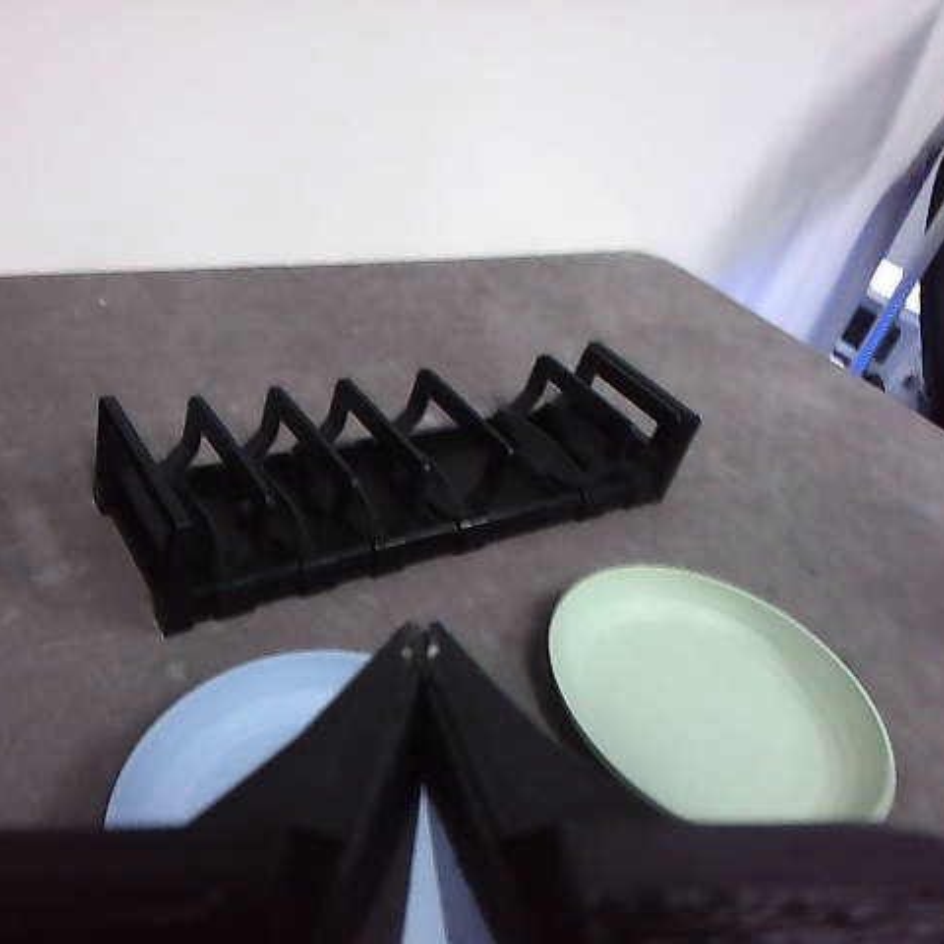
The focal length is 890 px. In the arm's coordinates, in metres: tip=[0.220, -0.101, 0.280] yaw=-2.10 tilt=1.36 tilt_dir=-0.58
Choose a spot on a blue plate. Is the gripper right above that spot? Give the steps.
Blue plate: at (238, 738)
Going straight down, the gripper lands: below the picture
Gap right in the picture ≈ -0.031 m
Gap up in the picture ≈ 0.192 m
Picture right, in the arm's axes = (cos(yaw), sin(yaw)) = (cos(-2.10), sin(-2.10)) = (-0.505, -0.863)
Picture up, in the arm's axes = (-sin(yaw), cos(yaw)) = (0.863, -0.505)
Move = gap right × picture right + gap up × picture up = -0.031 × (-0.505, -0.863) + 0.192 × (0.863, -0.505) = (0.181, -0.070) m
New position = tip + move = (0.220, -0.101) + (0.181, -0.070) = (0.401, -0.171) m
Distance to move = √(0.181² + (-0.070)²) = 0.194 m
Lined up (within 0.02 m)? 0.194 ≥ 0.02, so no
